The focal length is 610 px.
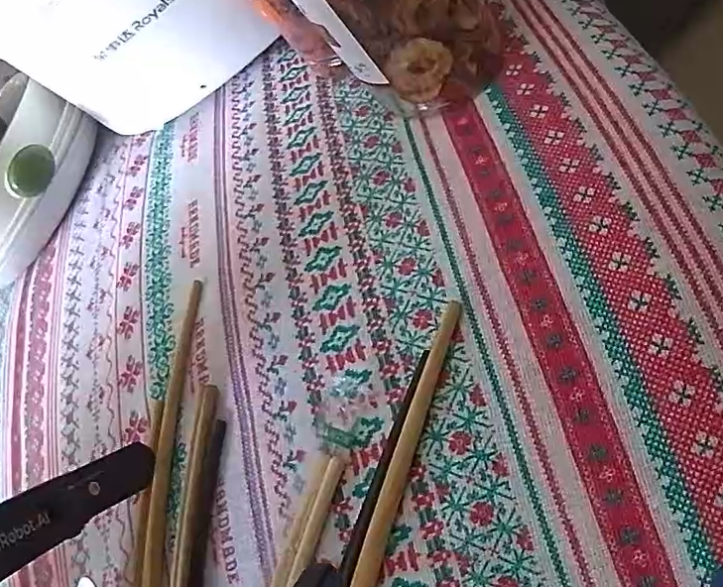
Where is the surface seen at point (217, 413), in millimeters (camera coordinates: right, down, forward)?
(-58, 44, 233)

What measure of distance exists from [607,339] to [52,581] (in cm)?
28.8

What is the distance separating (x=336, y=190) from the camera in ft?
0.802

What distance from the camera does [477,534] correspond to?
6.11 inches

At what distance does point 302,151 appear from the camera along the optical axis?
26.9cm

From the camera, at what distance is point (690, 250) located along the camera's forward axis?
0.153 metres

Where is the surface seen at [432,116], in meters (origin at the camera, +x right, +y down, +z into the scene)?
(0.025, -0.071, 0.237)

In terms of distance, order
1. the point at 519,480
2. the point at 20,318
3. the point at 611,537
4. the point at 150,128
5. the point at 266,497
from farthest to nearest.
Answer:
the point at 20,318
the point at 150,128
the point at 266,497
the point at 519,480
the point at 611,537

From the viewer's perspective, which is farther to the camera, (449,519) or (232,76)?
(232,76)

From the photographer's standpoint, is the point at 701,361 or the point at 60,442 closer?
the point at 701,361

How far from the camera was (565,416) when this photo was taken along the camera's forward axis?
0.509ft

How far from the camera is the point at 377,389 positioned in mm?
195

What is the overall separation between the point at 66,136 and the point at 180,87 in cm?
11.4

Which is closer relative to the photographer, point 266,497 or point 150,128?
point 266,497

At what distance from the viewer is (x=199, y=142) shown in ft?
1.060

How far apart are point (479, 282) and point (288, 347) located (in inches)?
3.01

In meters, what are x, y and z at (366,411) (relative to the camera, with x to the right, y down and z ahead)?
(0.001, 0.038, 0.194)

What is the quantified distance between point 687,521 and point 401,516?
0.271 feet

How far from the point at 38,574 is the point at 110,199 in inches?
8.53

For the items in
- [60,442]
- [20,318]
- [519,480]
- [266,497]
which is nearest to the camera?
[519,480]

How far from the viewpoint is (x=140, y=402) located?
10.41 inches

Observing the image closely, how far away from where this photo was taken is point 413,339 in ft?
0.639

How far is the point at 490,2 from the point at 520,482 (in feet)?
0.680
